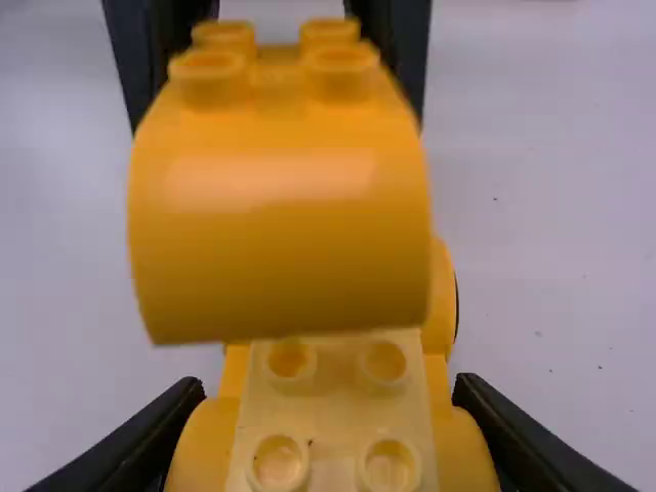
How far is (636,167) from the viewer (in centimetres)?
17.4

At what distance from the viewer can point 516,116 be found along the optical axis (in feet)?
0.66

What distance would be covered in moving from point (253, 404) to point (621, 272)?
5.28 inches

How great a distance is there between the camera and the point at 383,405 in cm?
6.4

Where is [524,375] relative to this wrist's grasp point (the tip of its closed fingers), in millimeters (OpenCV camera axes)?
(54, 0, 17)

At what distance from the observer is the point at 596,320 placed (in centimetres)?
12.4

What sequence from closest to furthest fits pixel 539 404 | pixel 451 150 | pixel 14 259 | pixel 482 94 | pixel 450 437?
1. pixel 450 437
2. pixel 539 404
3. pixel 14 259
4. pixel 451 150
5. pixel 482 94

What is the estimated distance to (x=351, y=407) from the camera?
0.209ft

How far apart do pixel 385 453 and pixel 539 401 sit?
6.9 centimetres

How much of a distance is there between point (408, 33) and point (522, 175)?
130 millimetres

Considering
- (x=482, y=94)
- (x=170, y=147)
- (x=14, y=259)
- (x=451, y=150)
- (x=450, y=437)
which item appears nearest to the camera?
(x=170, y=147)

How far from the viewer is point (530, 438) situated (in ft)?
0.20

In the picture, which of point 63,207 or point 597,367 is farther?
point 63,207

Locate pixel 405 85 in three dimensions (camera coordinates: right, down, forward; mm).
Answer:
(12, -26, 63)

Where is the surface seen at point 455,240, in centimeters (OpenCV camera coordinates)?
(4.6, -0.4, 14.6)

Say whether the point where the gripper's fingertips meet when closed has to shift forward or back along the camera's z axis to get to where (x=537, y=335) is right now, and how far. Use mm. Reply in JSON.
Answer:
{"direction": "forward", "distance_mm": 25}

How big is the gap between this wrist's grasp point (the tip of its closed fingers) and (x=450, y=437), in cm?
3.5

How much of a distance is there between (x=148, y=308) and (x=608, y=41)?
0.33 metres

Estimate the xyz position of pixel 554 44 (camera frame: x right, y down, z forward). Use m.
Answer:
(0.146, -0.134, 0.259)

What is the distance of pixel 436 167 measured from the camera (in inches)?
6.84

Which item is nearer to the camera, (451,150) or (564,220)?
(564,220)

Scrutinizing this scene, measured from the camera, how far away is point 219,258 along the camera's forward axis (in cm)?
4.3

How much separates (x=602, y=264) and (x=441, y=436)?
0.11 meters

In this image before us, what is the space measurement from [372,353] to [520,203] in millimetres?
118

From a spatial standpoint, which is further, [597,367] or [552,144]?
[552,144]

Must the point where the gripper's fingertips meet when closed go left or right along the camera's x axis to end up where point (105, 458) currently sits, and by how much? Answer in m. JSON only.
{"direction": "left", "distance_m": 0.034}

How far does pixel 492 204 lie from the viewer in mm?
159
